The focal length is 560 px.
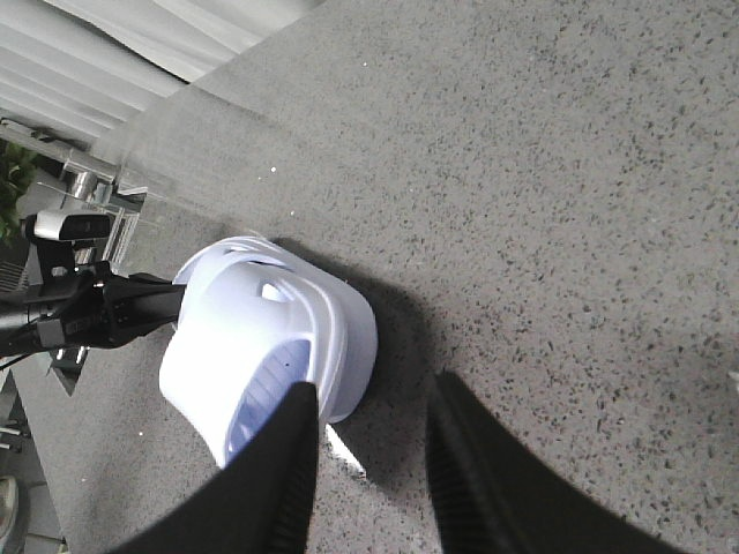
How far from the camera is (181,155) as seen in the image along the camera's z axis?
81.6 cm

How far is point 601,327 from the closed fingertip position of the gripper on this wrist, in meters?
0.14

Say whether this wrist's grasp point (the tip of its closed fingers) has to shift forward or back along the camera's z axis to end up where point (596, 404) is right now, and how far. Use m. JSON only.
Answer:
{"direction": "forward", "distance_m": 0.102}

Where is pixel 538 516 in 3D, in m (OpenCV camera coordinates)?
(0.019, 0.029, 0.066)

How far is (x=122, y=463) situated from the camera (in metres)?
0.59

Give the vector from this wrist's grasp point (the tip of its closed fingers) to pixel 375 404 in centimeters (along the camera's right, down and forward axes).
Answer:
(0.0, 4.6, 19.9)

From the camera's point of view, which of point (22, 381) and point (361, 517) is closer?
point (361, 517)

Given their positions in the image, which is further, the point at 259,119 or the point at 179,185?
the point at 179,185

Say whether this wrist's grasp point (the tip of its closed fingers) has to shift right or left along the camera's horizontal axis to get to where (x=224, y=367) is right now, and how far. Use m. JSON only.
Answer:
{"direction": "left", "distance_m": 0.075}

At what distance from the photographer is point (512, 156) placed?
11.76 inches

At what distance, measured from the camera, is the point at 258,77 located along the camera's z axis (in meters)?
0.67

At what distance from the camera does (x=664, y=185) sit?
228 mm

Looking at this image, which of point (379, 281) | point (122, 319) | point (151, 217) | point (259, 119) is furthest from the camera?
point (151, 217)

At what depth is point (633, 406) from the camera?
208 millimetres

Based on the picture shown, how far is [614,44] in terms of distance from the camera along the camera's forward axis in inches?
10.67

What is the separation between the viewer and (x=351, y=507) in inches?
11.96

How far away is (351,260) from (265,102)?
31.4 cm

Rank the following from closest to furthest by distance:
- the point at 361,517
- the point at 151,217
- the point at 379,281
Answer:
the point at 361,517, the point at 379,281, the point at 151,217

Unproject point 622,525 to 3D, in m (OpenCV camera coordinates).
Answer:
(0.028, 0.029, 0.064)

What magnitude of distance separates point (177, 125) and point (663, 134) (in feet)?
2.65

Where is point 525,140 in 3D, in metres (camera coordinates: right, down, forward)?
(0.079, -0.065, 0.295)

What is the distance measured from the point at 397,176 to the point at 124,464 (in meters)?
0.43

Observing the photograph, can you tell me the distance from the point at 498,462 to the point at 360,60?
17.38 inches

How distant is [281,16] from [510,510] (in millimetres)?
653

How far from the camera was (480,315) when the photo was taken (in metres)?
0.28

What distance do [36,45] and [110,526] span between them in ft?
2.75
